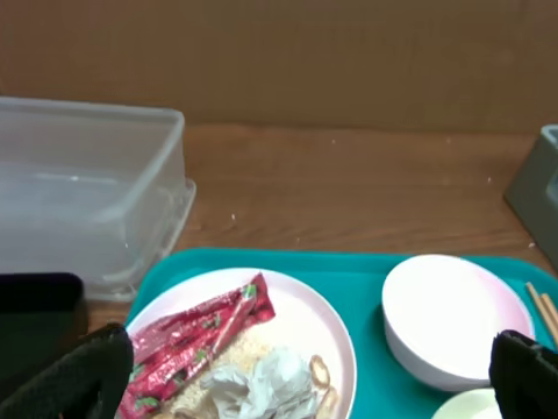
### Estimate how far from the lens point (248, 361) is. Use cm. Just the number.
29.7

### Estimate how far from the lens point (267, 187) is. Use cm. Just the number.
49.3

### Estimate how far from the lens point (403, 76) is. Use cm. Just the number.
56.9

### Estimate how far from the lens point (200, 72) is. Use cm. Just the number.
58.1

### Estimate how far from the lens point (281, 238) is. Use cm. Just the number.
42.5

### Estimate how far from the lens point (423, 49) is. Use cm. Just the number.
54.4

